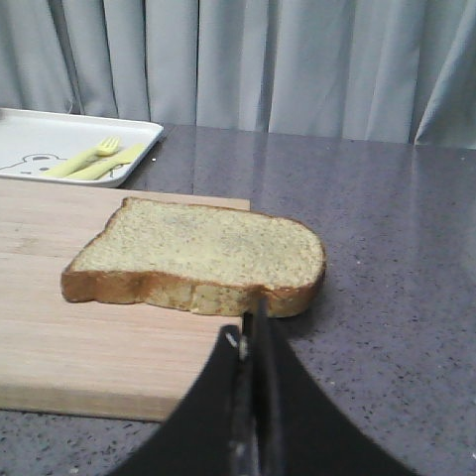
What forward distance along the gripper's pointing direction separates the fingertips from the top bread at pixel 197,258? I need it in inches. 6.3 in
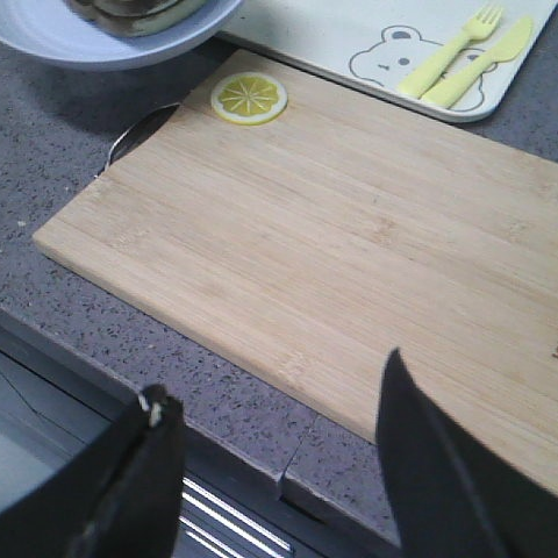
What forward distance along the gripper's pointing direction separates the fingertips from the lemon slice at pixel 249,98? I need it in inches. 13.9 in
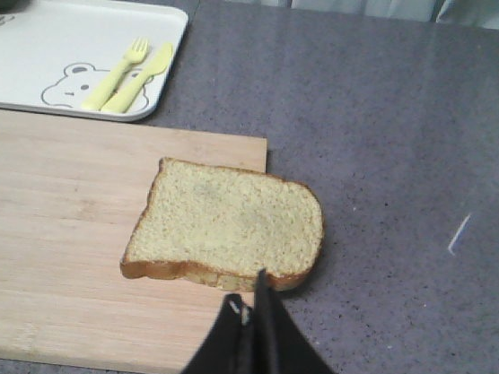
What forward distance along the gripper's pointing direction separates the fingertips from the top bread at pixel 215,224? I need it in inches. 8.4 in
